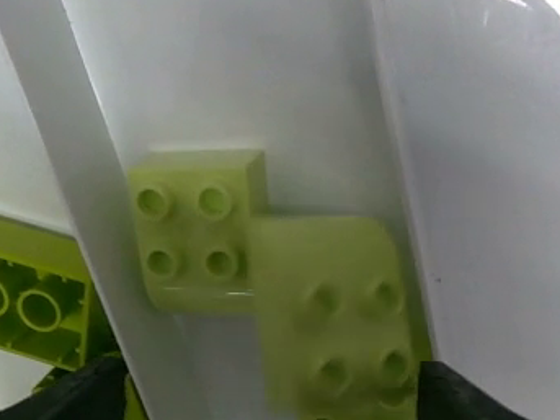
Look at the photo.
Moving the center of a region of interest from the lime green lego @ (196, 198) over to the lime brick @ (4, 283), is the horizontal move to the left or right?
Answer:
left
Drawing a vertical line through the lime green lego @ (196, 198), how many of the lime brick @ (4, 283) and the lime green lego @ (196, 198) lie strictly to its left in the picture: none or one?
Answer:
one
